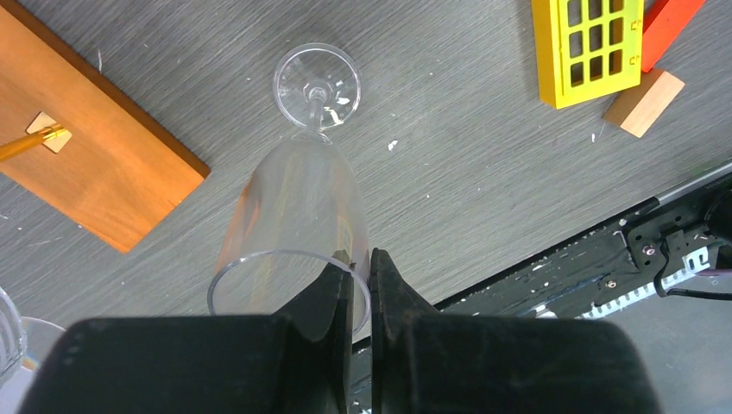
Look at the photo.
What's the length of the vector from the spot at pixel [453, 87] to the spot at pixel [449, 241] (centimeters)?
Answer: 15.6 cm.
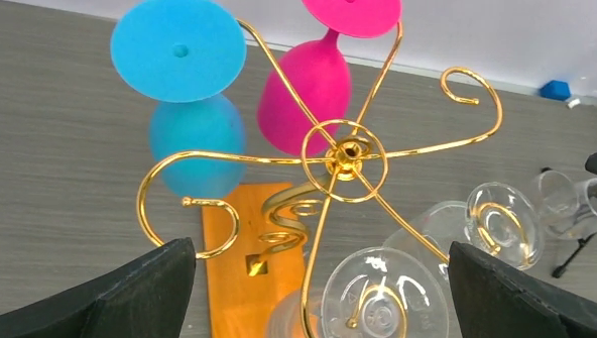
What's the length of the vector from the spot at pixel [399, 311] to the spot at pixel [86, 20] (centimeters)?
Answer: 61.1 cm.
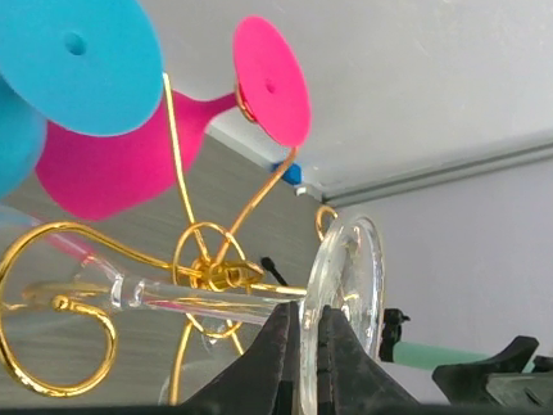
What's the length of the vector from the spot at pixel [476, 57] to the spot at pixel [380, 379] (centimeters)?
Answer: 70.5 cm.
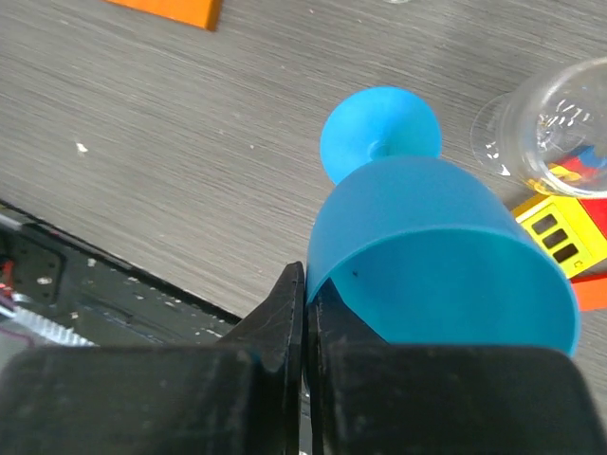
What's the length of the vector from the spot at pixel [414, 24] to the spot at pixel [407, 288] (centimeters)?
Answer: 26.8 cm.
